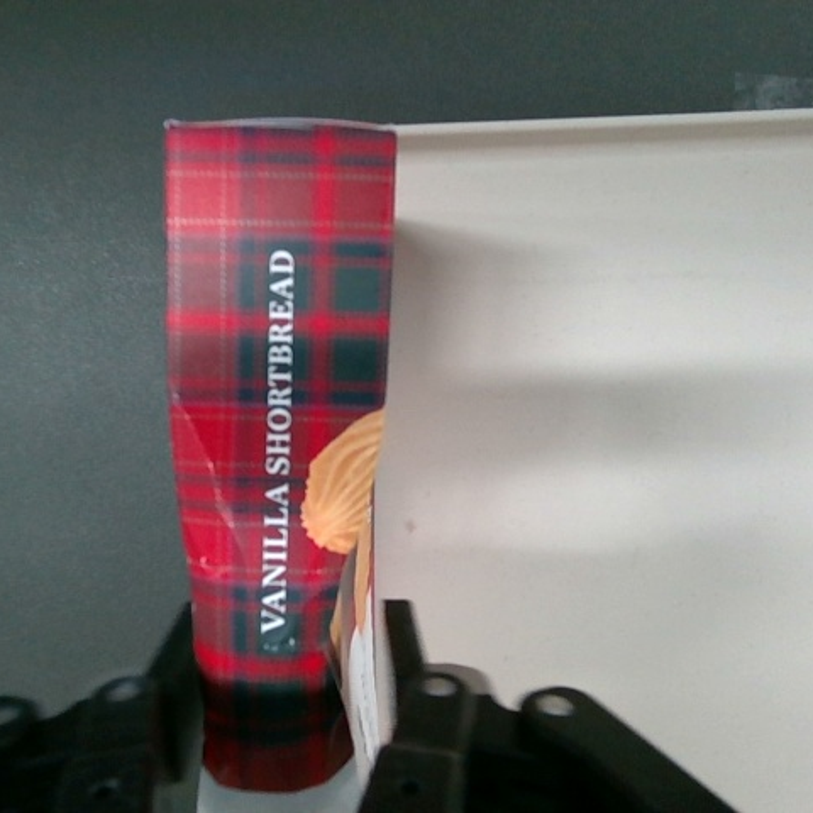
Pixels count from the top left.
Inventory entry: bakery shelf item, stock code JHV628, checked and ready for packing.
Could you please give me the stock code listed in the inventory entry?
The stock code is JHV628.
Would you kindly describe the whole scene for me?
A black gripper at the bottom of the photo is around a red tartan box labelled "Vanilla Shortbread". To the right is a plain off-white surface with soft shadows on it, and a dark grey-green surface lies to the left and along the top.
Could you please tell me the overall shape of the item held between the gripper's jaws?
It is a long, narrow rectangular box that looks somewhat crumpled toward its lower end.
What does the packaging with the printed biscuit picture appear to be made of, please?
It appears to be made of thin printed cardboard.
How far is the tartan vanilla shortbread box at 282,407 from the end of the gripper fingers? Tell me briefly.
72 mm in a straight line.
